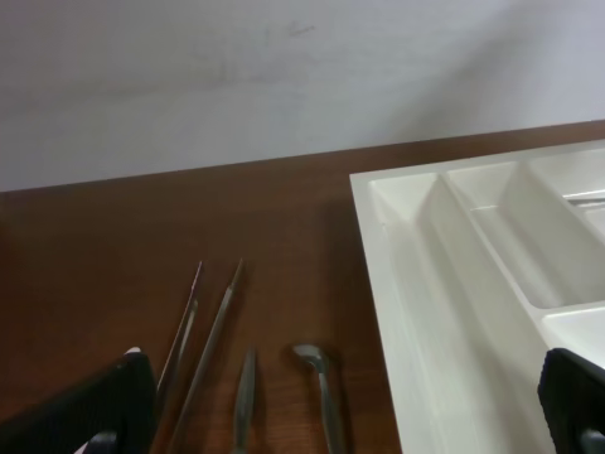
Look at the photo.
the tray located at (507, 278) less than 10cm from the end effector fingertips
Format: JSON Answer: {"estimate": false}
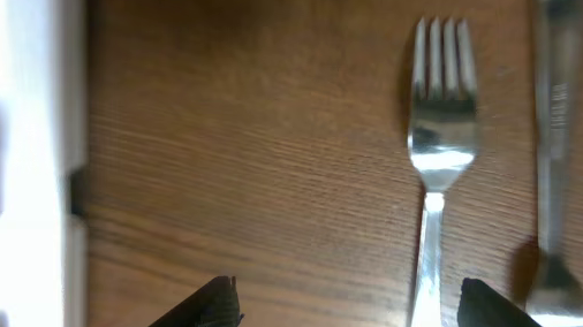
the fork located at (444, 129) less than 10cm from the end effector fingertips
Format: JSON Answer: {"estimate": true}
